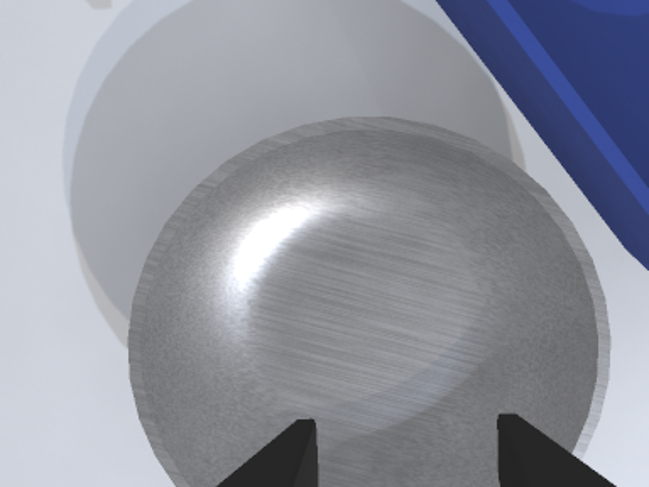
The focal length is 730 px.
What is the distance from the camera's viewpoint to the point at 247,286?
0.649 ft

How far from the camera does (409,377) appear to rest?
201 mm

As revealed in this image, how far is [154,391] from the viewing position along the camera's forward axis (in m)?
0.187

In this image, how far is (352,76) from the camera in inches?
7.50

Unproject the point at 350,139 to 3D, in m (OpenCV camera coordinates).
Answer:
(0.006, -0.025, 0.172)

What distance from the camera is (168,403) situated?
0.623 feet

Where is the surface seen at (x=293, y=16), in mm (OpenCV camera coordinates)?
(-8, -59, 189)

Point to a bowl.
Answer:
(370, 333)

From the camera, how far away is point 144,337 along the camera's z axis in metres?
0.183

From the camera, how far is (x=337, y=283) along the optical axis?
0.198 meters

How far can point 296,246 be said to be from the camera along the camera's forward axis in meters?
0.196
